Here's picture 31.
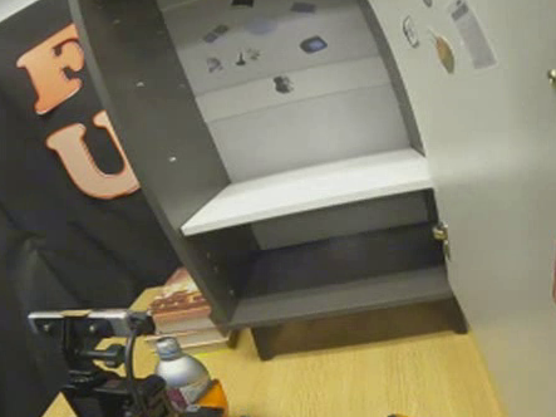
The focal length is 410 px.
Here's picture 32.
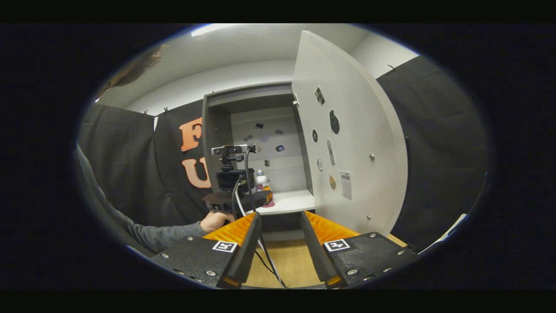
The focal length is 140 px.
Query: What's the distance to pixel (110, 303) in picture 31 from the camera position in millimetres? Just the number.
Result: 1408
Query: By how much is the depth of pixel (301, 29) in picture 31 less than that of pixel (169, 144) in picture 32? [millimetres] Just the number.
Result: 223
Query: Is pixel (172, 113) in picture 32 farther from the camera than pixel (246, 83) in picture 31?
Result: yep
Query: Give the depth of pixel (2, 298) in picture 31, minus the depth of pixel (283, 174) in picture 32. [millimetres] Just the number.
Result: 262
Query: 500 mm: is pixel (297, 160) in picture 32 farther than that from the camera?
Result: yep
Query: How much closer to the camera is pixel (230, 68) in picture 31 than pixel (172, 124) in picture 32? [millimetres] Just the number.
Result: 174
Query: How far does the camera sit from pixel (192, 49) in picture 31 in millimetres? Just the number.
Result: 921
